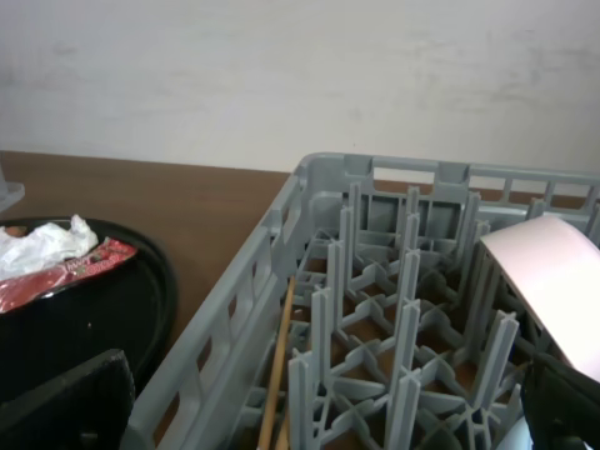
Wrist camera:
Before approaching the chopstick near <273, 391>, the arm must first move 3.3 cm to the left and 14.1 cm down.
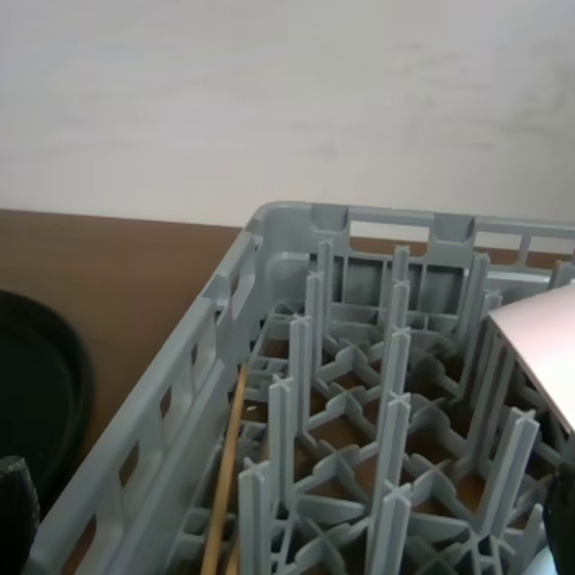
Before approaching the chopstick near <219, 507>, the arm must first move 3.3 cm to the left and 14.2 cm down.
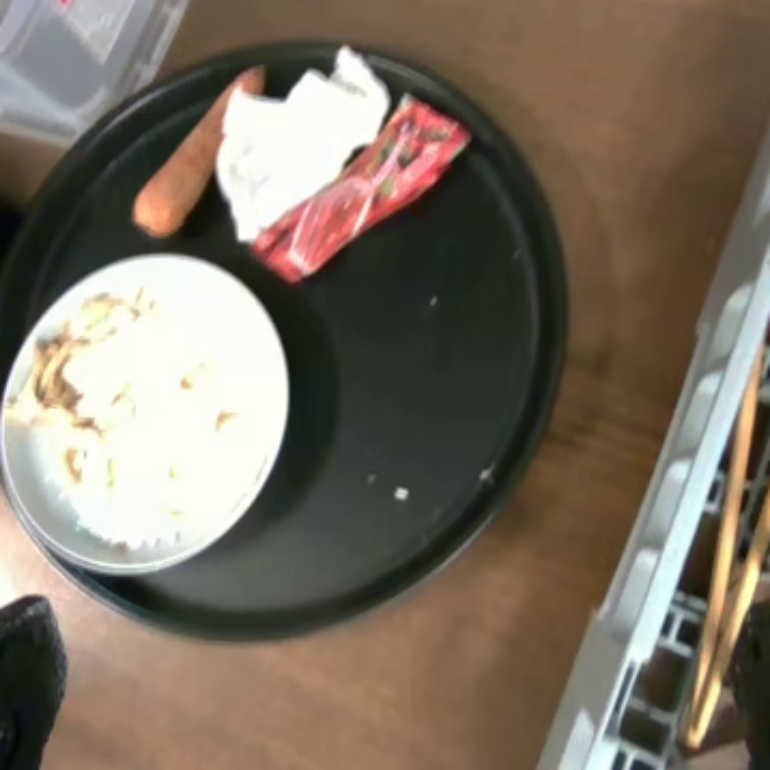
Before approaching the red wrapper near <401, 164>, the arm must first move 0.5 cm to the right and 1.5 cm up.
